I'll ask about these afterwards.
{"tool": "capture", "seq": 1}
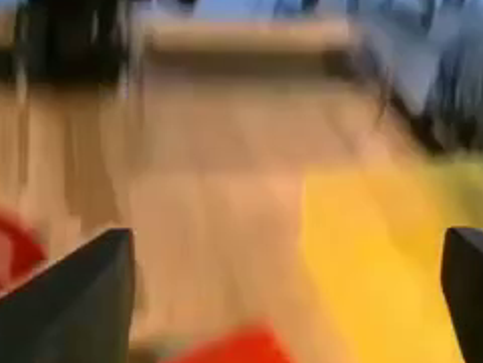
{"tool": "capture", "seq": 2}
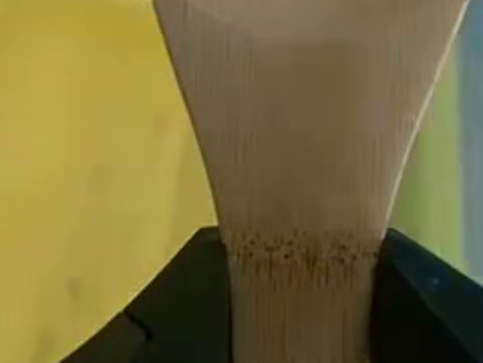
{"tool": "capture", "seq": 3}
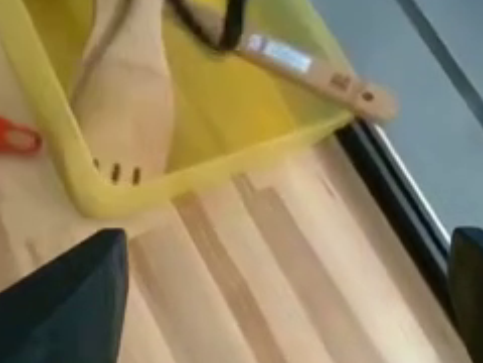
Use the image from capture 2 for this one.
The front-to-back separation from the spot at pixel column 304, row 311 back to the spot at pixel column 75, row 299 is fifteen centimetres.
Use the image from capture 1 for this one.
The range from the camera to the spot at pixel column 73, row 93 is seventy centimetres.
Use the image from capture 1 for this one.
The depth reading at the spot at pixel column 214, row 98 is seventy-four centimetres.
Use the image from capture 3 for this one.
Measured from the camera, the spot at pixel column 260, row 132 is forty-five centimetres away.
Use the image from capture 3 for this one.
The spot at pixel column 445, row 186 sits one hundred seventy-two centimetres from the camera.
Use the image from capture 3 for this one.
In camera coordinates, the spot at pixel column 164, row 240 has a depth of thirty-eight centimetres.
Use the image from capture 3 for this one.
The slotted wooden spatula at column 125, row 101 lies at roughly thirty-seven centimetres from the camera.
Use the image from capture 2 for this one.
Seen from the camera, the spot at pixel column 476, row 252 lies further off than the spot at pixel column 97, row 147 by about one hundred eighteen centimetres.
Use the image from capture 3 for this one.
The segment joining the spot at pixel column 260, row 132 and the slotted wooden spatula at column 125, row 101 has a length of eleven centimetres.
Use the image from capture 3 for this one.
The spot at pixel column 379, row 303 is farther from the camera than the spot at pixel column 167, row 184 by eight centimetres.
